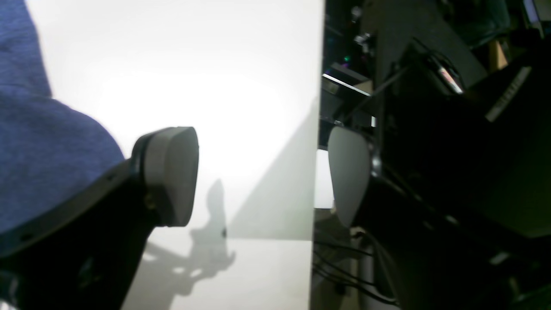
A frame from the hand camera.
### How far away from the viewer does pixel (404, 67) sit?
about 36.2cm

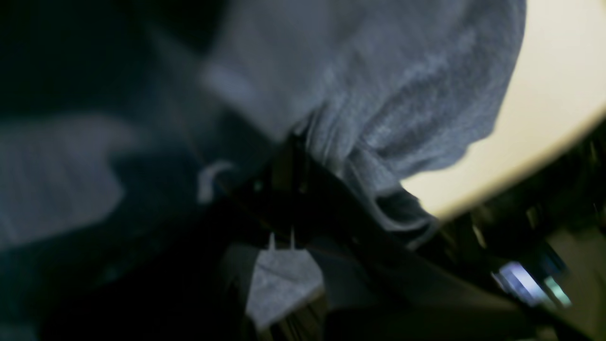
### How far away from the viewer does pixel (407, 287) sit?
about 5.1cm

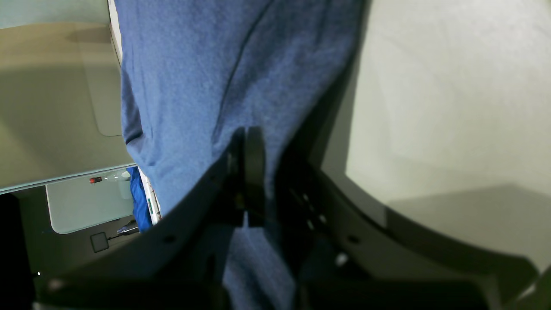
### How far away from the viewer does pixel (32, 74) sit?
about 65.5cm

